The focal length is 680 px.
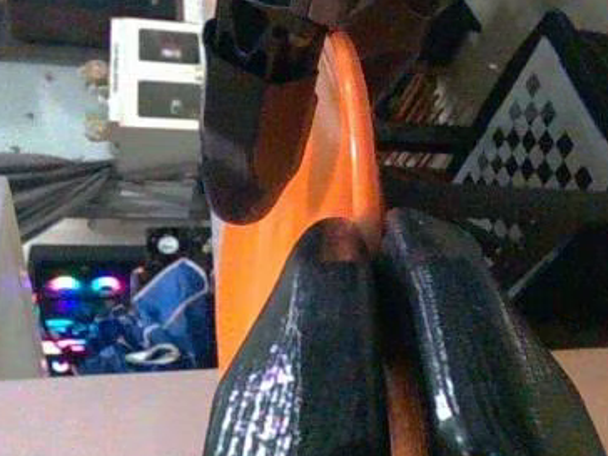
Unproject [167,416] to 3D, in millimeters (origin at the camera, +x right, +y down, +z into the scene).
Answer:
(-114, 157, 585)

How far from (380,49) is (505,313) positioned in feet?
0.40

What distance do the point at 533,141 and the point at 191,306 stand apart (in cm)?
66.8

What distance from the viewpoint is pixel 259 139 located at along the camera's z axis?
0.537 ft

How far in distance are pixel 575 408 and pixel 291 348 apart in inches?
1.09

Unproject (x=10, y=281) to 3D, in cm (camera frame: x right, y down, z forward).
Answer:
(-29.6, 5.3, 69.7)

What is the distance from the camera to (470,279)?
2.92 inches

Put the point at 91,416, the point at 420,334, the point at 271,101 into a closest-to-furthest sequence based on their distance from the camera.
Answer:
the point at 420,334
the point at 271,101
the point at 91,416

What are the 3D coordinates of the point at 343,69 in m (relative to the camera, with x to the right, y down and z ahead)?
(0.007, -0.028, 0.117)

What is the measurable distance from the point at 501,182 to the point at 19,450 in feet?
2.85

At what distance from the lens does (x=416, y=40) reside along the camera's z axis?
0.18 m

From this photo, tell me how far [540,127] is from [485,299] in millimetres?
1057

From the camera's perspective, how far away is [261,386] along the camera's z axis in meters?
0.07

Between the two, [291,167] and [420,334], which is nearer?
[420,334]

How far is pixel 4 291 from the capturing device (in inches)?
26.57

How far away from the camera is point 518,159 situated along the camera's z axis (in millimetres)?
1109

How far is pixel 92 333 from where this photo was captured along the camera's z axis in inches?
50.97

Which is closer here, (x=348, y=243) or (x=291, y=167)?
(x=348, y=243)

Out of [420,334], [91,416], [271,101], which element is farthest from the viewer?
[91,416]

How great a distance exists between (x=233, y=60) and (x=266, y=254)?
0.255 feet

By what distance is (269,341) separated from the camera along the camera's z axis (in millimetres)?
68

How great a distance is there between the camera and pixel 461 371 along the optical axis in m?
0.07
